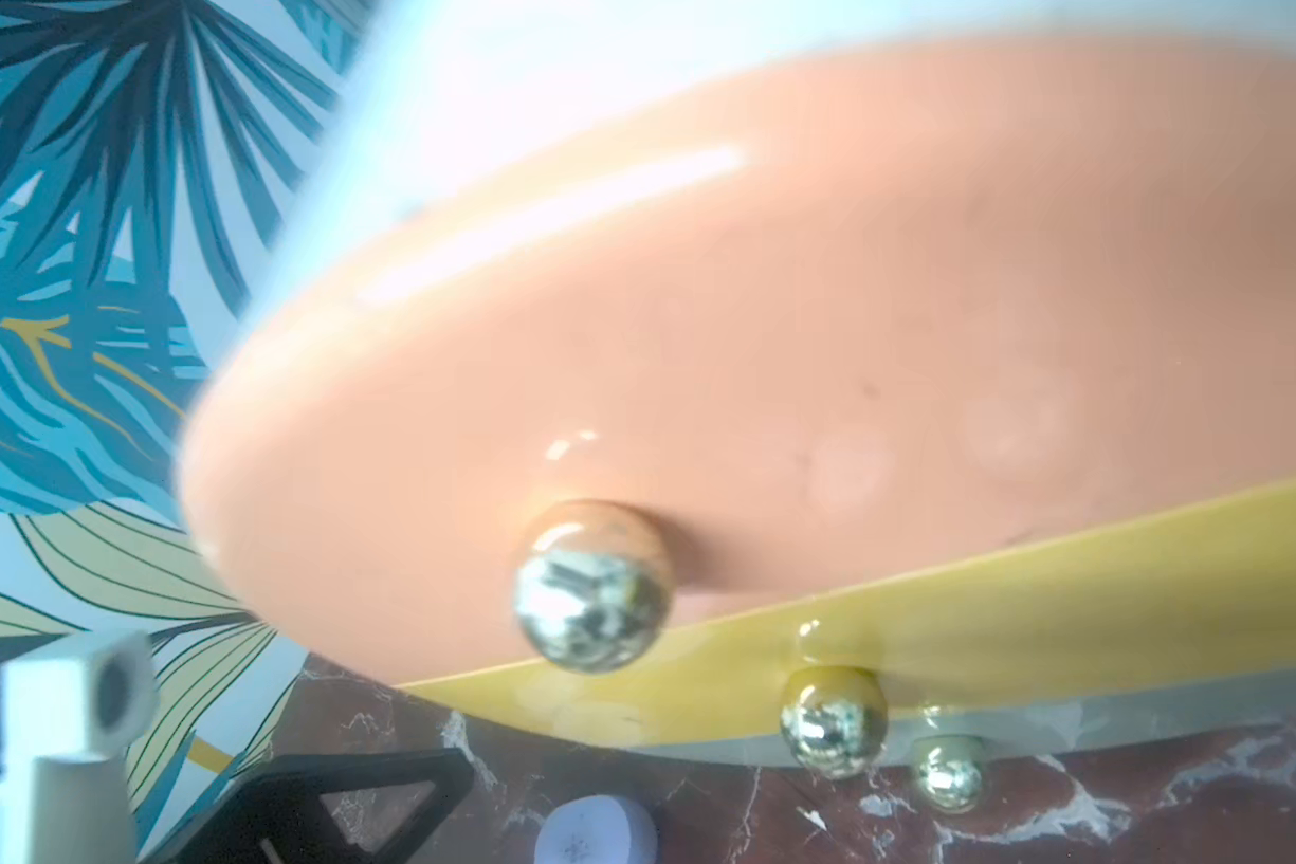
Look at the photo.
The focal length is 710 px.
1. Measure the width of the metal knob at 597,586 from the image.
Close to 0.017 m.
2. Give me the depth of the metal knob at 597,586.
0.074 m or so.
